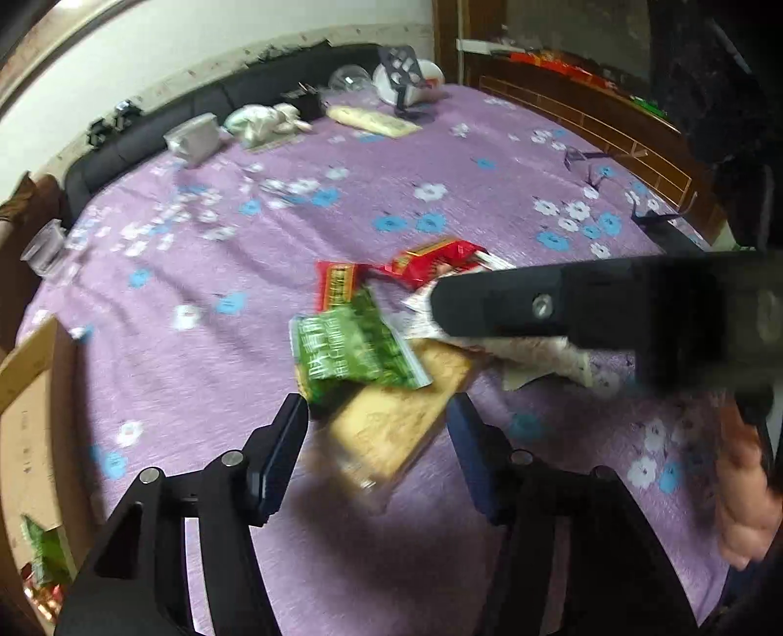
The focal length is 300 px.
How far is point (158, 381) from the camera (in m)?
0.147
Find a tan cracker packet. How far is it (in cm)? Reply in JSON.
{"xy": [392, 430], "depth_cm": 11.8}
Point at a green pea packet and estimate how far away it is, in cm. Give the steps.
Position in the image: (348, 352)
Edges: (298, 379), (399, 334)
Apparent size = sqrt((399 - 298)^2 + (379 - 334)^2) = 111 px
Physical size ≈ 4.5 cm
Distance from the camera = focal length * physical size / apparent size = 300 * 4.5 / 111 = 12.2 cm
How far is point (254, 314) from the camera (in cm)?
17.2
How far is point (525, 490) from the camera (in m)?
0.061
